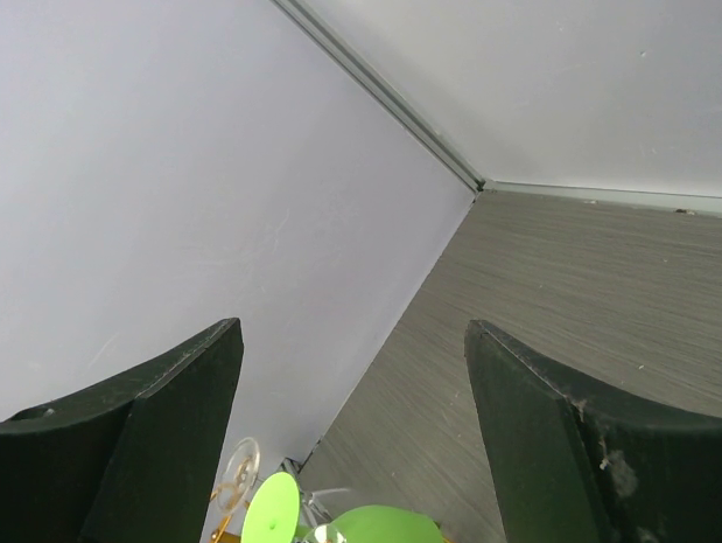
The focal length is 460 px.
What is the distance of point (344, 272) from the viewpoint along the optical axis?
0.937 m

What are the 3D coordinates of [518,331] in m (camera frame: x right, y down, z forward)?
(0.242, 0.092, 0.704)

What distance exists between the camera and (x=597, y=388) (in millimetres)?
88

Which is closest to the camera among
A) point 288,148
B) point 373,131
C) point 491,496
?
point 491,496

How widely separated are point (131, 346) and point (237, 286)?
0.209 metres

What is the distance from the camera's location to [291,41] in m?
0.797

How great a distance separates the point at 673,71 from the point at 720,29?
2.56 inches

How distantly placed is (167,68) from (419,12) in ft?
1.330

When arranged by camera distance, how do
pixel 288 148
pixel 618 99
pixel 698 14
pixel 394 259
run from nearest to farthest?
pixel 698 14
pixel 618 99
pixel 288 148
pixel 394 259

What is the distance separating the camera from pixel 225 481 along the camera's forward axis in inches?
17.34

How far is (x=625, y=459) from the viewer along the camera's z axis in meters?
0.061

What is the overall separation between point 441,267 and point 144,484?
0.873 metres

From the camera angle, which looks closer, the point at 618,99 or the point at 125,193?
the point at 618,99

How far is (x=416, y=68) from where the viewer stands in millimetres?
753

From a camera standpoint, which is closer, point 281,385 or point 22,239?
point 22,239

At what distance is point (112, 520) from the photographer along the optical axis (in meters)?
0.073

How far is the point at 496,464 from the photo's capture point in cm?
11.9

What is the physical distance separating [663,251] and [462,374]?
1.096 ft

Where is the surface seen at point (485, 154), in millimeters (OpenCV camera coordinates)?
(241, -225, 884)

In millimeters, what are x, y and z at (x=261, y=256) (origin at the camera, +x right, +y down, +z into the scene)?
(-186, -28, 860)

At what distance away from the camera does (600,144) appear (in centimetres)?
64.2

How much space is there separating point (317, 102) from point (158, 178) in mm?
312

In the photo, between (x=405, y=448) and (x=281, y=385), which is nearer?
(x=405, y=448)
